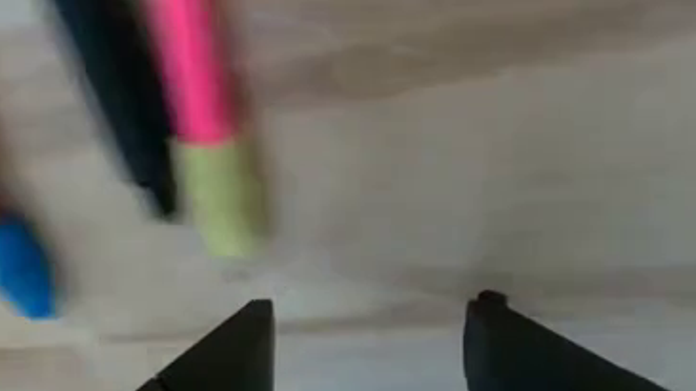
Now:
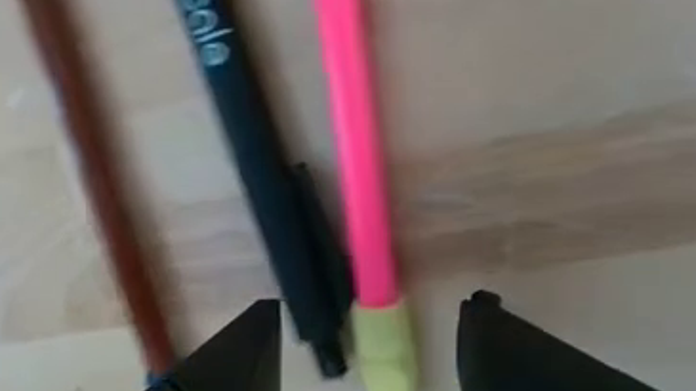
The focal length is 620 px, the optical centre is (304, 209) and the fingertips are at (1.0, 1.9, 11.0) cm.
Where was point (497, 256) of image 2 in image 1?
[334, 82]
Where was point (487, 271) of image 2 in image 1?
[324, 100]
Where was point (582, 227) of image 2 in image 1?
[424, 49]
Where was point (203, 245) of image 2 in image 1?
[20, 82]
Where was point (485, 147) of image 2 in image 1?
out of view
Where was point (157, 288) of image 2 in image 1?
out of view
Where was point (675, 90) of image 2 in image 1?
out of view
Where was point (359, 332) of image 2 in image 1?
[189, 171]
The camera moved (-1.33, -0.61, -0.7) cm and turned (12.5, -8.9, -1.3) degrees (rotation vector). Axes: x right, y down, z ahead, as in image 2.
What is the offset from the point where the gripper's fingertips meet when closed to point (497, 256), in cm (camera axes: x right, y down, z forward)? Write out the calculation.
In image 1: (334, 82)
Lens distortion: small
Without the rotation = (334, 82) rotated by (-12.5, 8.9, 1.3) degrees = (432, 220)
Shift in x = 432 - 497 = -65 px
Pixels from centre = 432 - 304 = 128 px
Depth = (focal length · move right - pixels from centre · move ahead) / shift = (620 · (-1.33) - 128 · (-0.7)) / (-65) = (-824.6 - (-89.6)) / (-65) = -735 / (-65) = 11.3 cm
Right of the camera = (x - centre x) · depth / focal length = (497 - 304) · 11.3 / 620 = 3.5 cm
Down from the camera = (y - centre y) · depth / focal length = (256 - 209) · 11.3 / 620 = 0.9 cm
From the fingertips = (right, down, depth) - fingertips = (3.5, 0.9, 11.3) - (1.0, 1.9, 11.0) = (2.5, -1.0, 0.3) cm
Between the fingers? maybe
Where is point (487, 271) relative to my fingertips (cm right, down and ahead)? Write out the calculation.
In image 1: (324, 100)
Lens distortion: small
Without the rotation = (324, 100) rotated by (-12.5, 8.9, 1.3) degrees = (422, 238)
Shift in x = 422 - 487 = -65 px
Pixels from centre = 422 - 304 = 118 px
Depth = (focal length · move right - pixels from centre · move ahead) / shift = (620 · (-1.33) - 118 · (-0.7)) / (-65) = (-824.6 - (-82.6)) / (-65) = -742 / (-65) = 11.4 cm
Right of the camera = (x - centre x) · depth / focal length = (487 - 304) · 11.4 / 620 = 3.4 cm
Down from the camera = (y - centre y) · depth / focal length = (271 - 209) · 11.4 / 620 = 1.1 cm
From the fingertips = (right, down, depth) - fingertips = (3.4, 1.1, 11.4) - (1.0, 1.9, 11.0) = (2.4, -0.8, 0.4) cm
Between the fingers? maybe
